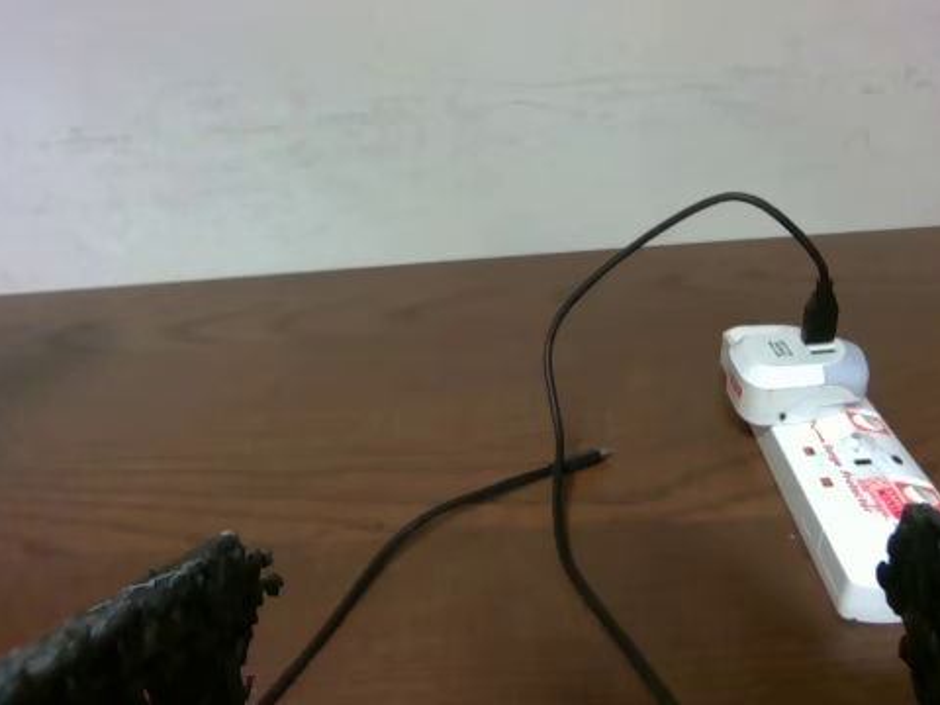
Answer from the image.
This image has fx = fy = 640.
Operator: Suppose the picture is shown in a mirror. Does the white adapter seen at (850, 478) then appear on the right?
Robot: no
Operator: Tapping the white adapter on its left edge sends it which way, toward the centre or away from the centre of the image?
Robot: away from the centre
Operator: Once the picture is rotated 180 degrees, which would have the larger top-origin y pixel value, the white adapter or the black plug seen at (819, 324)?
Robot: the black plug
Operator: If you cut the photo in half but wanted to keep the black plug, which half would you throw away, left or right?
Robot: left
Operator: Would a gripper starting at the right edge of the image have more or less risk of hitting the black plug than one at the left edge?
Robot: more
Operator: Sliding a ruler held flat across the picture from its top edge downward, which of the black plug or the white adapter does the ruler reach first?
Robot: the black plug
